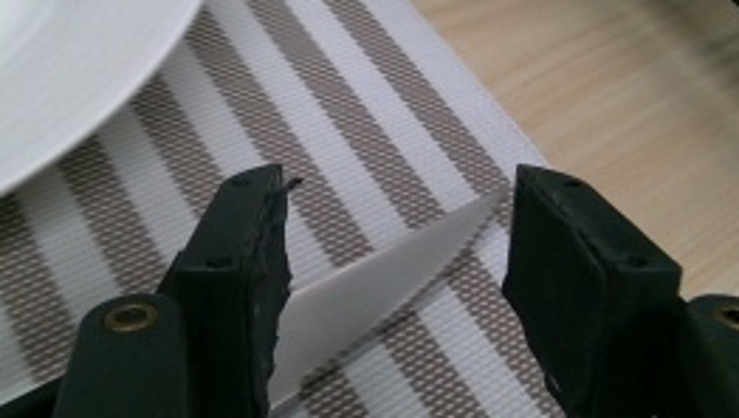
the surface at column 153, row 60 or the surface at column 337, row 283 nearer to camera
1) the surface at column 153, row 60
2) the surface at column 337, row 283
1
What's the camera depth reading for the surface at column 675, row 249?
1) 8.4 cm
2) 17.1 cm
2
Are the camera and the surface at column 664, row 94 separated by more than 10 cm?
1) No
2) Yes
2
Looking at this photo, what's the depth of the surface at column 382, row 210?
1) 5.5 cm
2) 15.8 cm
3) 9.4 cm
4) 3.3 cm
2
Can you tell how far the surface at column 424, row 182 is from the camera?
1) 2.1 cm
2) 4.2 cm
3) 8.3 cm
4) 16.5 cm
4
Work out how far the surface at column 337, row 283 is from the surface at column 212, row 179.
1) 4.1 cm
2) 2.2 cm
1
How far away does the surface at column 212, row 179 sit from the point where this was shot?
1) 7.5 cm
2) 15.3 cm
2
